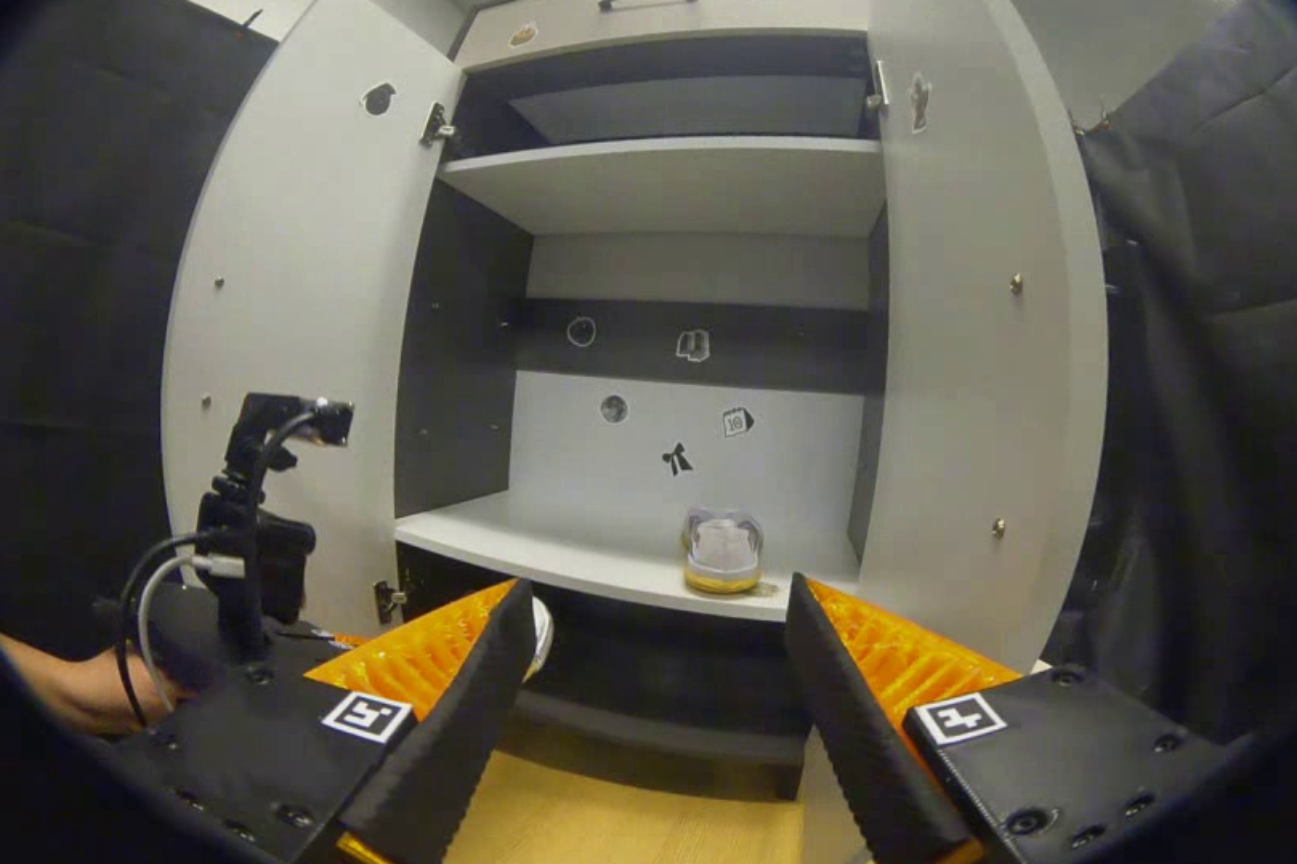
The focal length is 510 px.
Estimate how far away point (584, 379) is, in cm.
71.7
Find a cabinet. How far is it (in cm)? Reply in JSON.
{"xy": [662, 185], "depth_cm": 52.5}
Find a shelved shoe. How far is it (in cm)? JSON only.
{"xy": [723, 550], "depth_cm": 39.9}
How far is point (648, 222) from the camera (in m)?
0.651
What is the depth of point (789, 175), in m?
0.469
